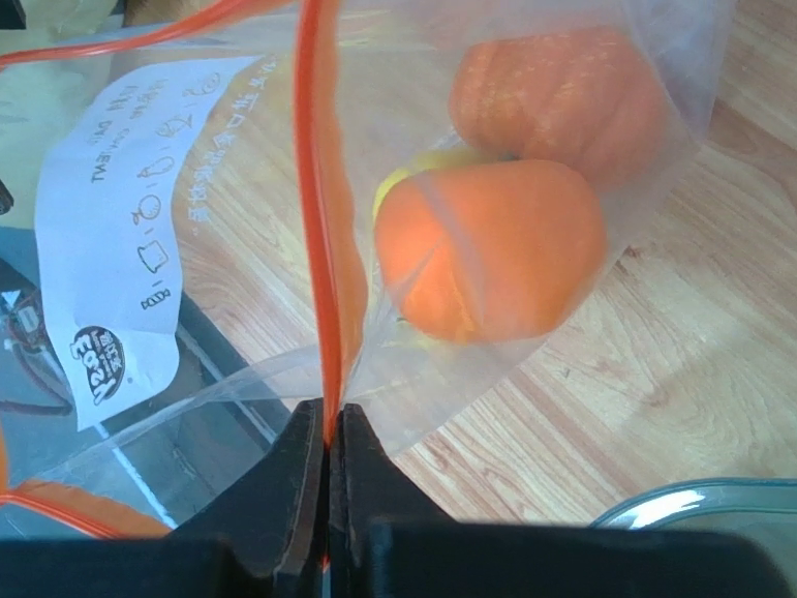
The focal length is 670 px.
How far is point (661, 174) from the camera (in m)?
0.267
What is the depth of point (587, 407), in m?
0.315
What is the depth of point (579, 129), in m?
0.235
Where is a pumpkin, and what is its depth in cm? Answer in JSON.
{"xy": [558, 98], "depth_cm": 23.4}
